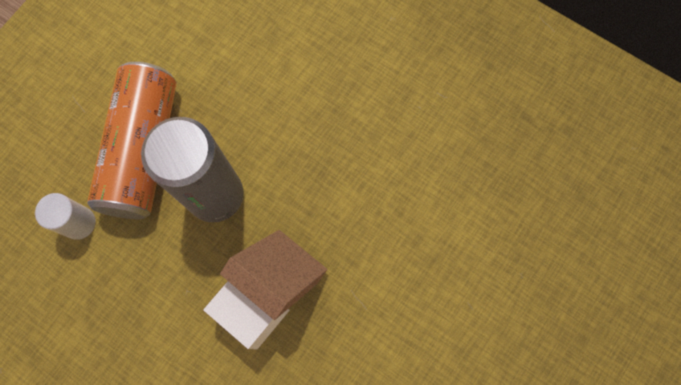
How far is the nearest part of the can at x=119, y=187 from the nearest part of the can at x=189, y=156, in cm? About 2 cm
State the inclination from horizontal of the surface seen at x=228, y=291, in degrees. About 0 deg
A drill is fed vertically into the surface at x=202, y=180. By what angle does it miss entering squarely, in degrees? About 89 deg
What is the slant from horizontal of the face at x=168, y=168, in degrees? About 0 deg
